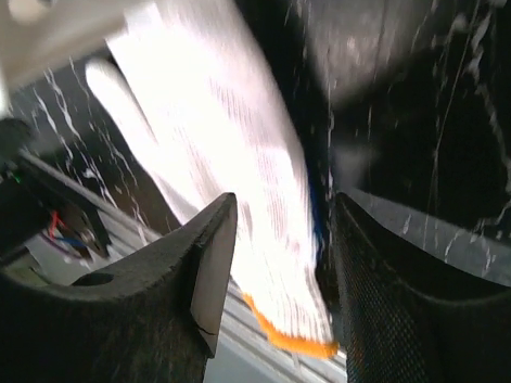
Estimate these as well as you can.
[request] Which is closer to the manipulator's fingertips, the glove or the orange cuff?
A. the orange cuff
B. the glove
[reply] B.
